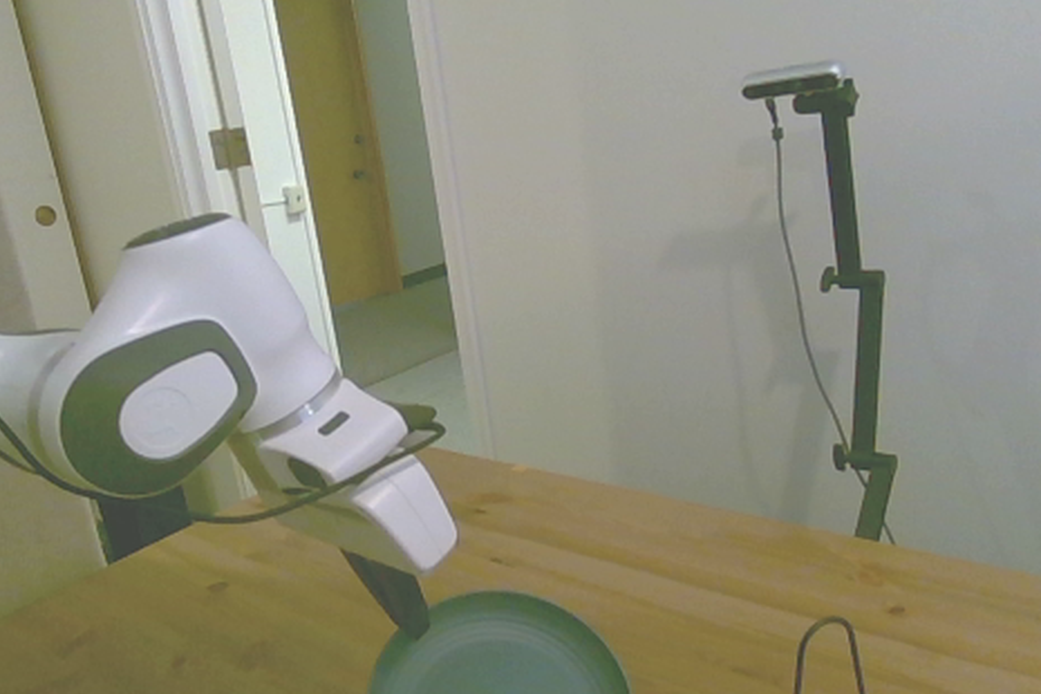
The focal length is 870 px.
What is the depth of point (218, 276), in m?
0.51
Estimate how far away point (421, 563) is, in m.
0.55
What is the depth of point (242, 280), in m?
0.52
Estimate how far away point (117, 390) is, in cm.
46.1
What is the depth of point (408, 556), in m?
0.55
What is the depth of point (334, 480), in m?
0.52
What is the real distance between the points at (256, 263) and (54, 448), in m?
0.15
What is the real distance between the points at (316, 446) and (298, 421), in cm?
2.3
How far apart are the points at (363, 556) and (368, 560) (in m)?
0.005
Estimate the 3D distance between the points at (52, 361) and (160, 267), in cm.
8.0
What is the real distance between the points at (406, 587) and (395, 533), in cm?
12.5
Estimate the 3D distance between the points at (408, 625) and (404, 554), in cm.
13.5
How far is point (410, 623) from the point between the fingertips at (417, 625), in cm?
1.9
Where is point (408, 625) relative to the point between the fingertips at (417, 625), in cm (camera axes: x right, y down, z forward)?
-0.5, -0.6, -1.9
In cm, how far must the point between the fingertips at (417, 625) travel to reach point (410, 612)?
2.6
